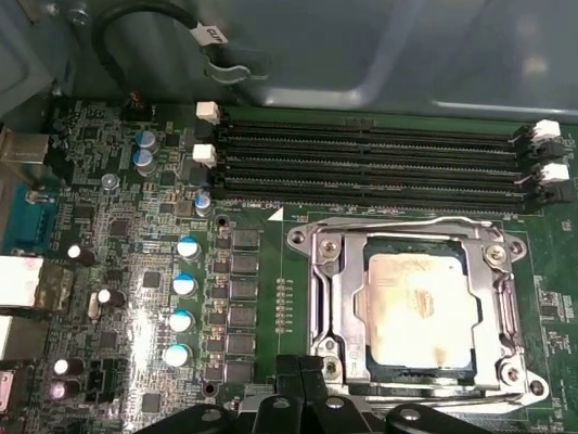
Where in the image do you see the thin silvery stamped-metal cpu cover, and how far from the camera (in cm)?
(508,309), 17.4 cm

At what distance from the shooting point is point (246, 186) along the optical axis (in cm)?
18.4

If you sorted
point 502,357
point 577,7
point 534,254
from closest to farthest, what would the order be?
1. point 577,7
2. point 502,357
3. point 534,254

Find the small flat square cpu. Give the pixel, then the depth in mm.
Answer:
(416, 309), 170 mm

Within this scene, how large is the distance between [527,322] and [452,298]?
0.036 m

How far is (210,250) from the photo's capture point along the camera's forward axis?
0.178 metres

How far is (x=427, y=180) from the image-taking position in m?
0.193

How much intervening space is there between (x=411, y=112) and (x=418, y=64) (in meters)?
0.034

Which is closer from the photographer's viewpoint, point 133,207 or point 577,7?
point 577,7

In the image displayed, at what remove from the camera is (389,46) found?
0.165 m

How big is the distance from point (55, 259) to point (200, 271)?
59 millimetres

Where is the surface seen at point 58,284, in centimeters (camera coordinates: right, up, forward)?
(-8.6, -2.5, 15.7)

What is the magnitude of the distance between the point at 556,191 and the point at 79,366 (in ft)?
0.658

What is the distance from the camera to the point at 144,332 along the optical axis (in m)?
0.166

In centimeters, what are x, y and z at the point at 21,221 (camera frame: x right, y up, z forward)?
(-10.6, -0.2, 16.5)

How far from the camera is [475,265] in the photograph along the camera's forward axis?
17.8cm

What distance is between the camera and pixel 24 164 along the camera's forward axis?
158 millimetres

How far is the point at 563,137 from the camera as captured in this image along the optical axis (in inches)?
8.22

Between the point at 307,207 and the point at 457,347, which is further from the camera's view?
the point at 307,207
